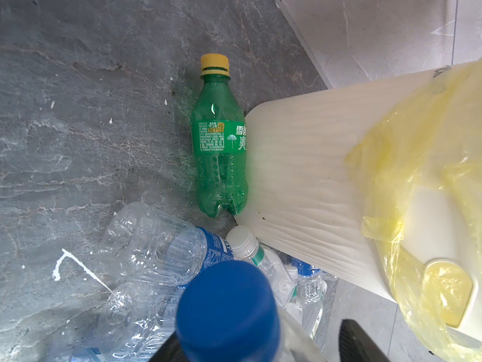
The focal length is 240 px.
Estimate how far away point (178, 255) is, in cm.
22.4
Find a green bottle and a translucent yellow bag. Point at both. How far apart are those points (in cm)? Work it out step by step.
Green bottle: pixel (216, 118), depth ≈ 24.2 cm
Translucent yellow bag: pixel (461, 158), depth ≈ 16.1 cm
Difference in the image plane ≈ 19.2 cm
Depth difference = 24.2 − 16.1 = 8.1 cm
Distance = √(difference in the image plane² + depth difference²) = √(19.2² + 8.1²) = 20.8 cm
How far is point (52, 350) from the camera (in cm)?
20.4
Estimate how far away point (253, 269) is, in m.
0.085
